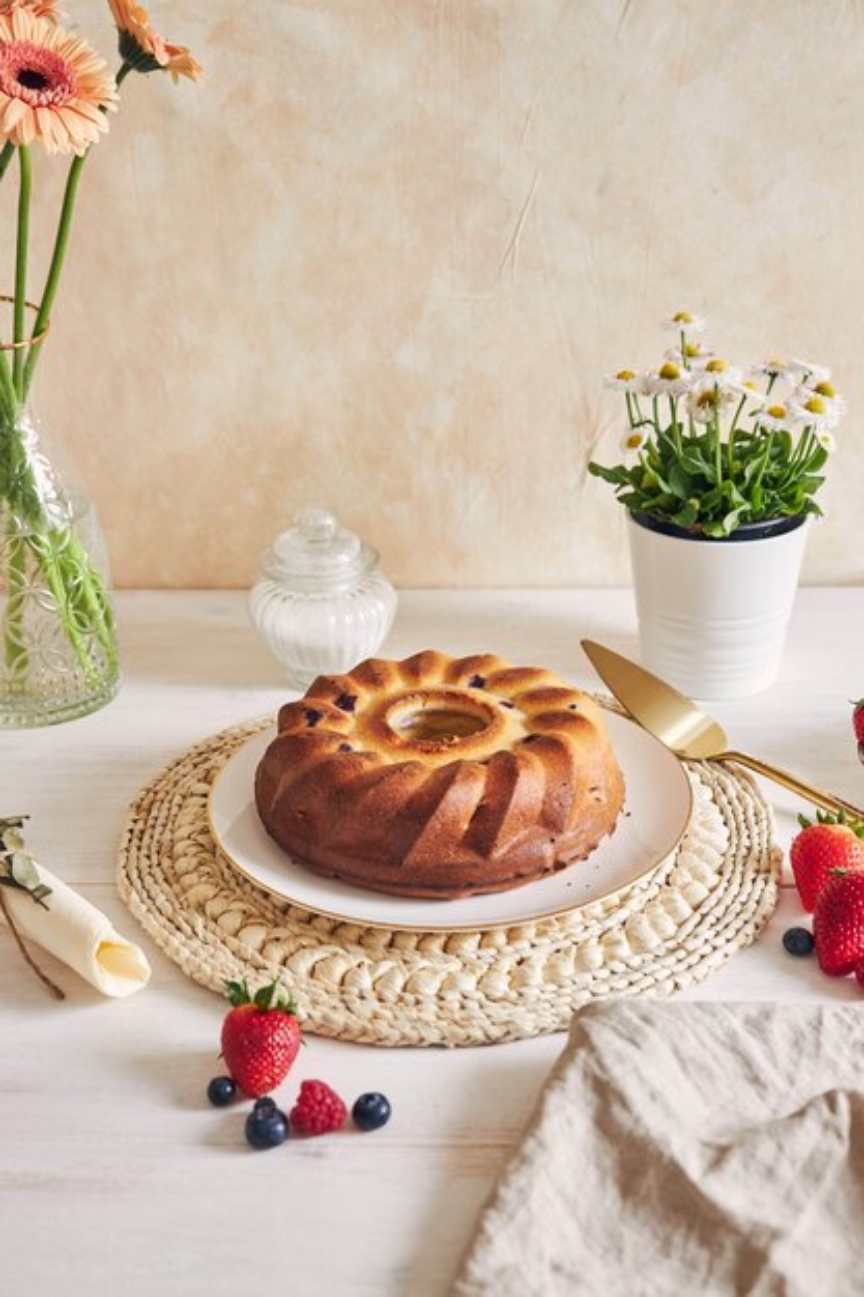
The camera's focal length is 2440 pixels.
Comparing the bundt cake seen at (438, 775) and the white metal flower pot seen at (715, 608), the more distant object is the white metal flower pot.
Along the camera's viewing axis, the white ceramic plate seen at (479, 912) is 1.36 metres out.
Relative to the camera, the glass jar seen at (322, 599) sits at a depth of 1.63 metres.
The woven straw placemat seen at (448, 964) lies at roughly 1.33 metres from the camera.
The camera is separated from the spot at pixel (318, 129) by 1.68 metres.
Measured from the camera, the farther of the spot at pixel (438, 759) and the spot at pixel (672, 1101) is the spot at pixel (438, 759).
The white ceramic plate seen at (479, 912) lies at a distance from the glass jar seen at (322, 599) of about 0.34 metres.
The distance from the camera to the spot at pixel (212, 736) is 1.58 metres.
